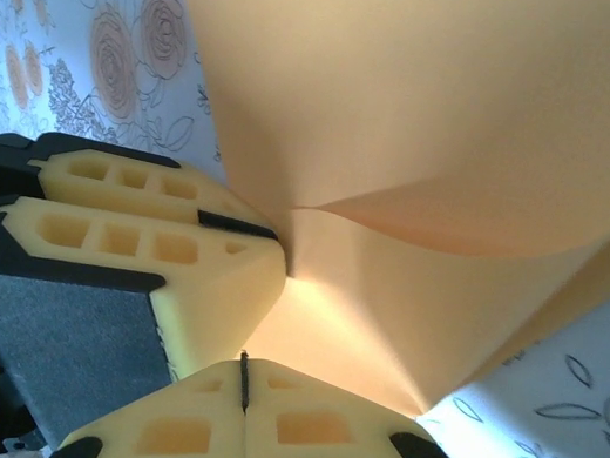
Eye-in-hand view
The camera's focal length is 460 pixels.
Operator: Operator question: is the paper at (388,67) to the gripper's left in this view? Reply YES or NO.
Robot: NO
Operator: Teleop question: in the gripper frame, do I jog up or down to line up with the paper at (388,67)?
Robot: up
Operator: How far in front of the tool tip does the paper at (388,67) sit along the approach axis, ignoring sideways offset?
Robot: 0.016 meters
